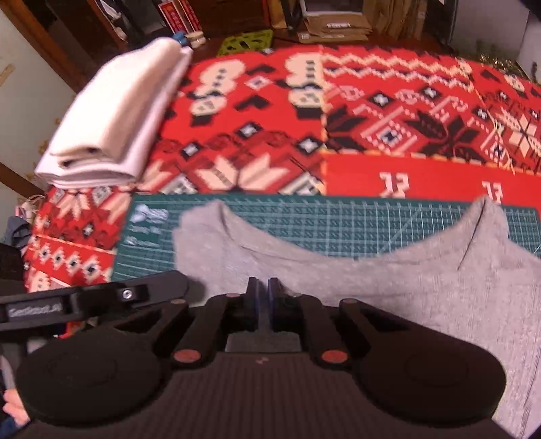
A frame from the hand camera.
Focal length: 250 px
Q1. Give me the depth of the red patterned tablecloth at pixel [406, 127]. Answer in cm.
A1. ~23.0 cm

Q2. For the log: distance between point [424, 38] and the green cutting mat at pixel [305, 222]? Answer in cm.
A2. ~170.1 cm

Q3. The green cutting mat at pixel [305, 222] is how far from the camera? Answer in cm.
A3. ~21.2 cm

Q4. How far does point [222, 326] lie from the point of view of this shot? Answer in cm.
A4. ~7.4 cm

